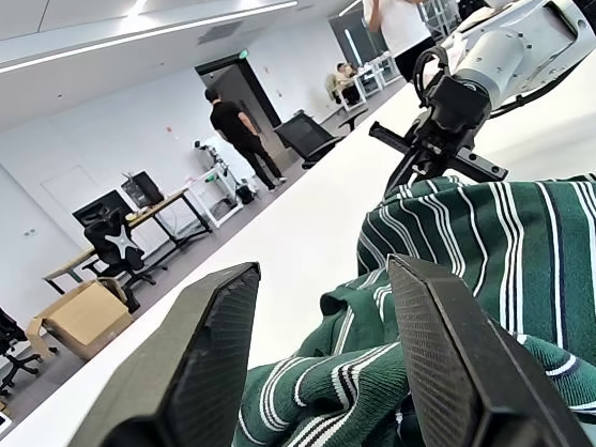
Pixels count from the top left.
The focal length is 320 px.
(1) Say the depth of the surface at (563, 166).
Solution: 0.316m
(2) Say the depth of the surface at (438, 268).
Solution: 0.080m
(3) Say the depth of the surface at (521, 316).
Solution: 0.148m
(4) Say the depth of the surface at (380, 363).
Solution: 0.109m
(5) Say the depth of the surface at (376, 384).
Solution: 0.105m
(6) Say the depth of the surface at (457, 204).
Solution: 0.209m
